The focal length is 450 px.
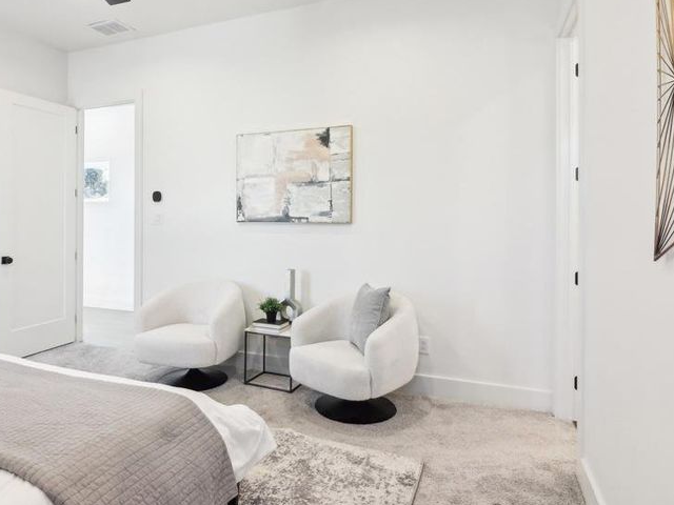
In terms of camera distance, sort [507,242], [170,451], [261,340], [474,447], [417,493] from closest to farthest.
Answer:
[170,451]
[417,493]
[474,447]
[507,242]
[261,340]

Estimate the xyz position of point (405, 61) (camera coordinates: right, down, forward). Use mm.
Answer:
(487, -1386, 3229)

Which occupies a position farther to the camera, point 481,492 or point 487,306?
point 487,306

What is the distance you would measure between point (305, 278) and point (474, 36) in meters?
2.10

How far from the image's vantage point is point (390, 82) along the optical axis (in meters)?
3.27

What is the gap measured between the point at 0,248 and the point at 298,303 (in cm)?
257

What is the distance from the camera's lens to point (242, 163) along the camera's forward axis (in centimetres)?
363

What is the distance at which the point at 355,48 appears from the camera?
333cm

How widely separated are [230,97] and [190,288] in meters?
1.66

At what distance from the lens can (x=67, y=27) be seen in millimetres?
3679

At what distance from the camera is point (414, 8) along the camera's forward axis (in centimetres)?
320

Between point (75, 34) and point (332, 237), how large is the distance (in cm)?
304

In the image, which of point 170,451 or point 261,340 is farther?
point 261,340

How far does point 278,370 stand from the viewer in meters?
3.60

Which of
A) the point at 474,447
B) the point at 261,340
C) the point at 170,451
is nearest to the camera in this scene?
the point at 170,451

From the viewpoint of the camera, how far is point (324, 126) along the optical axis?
3.39m

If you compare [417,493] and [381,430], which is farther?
[381,430]

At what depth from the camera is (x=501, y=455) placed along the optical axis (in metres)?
2.45

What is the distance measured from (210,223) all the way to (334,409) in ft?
6.23

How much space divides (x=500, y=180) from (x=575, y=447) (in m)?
1.63

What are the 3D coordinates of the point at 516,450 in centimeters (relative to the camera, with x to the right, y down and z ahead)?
(94, 105, 250)

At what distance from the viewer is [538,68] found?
9.85 ft

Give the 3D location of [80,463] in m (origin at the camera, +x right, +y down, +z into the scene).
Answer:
(-0.71, 0.59, 1.20)
